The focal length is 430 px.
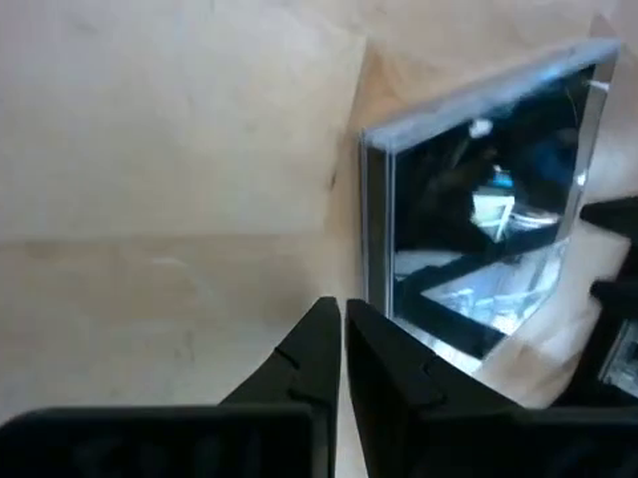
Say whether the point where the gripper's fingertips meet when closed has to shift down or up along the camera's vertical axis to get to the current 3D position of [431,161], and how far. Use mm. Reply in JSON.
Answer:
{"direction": "up", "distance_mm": 41}

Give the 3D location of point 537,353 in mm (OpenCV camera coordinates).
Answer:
(153, 81, 304)

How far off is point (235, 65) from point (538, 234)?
171mm

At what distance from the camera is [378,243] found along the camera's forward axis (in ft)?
0.372

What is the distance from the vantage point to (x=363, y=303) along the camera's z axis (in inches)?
4.03

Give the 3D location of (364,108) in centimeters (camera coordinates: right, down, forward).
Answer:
(1.0, -2.9, 9.7)

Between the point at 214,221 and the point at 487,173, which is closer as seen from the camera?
the point at 214,221

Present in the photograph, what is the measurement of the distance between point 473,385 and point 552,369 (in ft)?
1.131

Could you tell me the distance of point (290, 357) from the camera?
0.072 metres

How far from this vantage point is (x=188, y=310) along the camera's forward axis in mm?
84

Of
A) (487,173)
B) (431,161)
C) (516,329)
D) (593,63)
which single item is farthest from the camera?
(516,329)

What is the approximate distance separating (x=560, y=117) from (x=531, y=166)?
0.083ft

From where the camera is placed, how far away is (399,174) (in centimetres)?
10.7

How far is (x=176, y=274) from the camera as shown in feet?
0.259

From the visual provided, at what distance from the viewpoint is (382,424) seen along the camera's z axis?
7.4cm

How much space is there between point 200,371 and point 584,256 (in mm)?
293

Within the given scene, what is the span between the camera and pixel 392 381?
0.220 ft

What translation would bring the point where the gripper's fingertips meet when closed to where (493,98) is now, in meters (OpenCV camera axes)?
(0.045, -0.061, 0.019)

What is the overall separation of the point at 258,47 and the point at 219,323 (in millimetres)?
55

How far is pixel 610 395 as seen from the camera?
0.427 m

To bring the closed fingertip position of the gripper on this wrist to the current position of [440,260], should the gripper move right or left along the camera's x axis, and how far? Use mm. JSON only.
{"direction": "right", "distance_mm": 32}

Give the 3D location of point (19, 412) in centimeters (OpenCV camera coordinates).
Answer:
(-4.9, 2.8, 6.8)

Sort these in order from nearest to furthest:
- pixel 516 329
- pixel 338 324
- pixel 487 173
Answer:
1. pixel 338 324
2. pixel 487 173
3. pixel 516 329

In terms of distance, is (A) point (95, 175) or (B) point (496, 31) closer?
(A) point (95, 175)

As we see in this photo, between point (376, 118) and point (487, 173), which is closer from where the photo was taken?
point (376, 118)

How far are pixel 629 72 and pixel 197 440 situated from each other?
264mm

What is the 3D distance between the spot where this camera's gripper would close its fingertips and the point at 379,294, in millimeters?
16
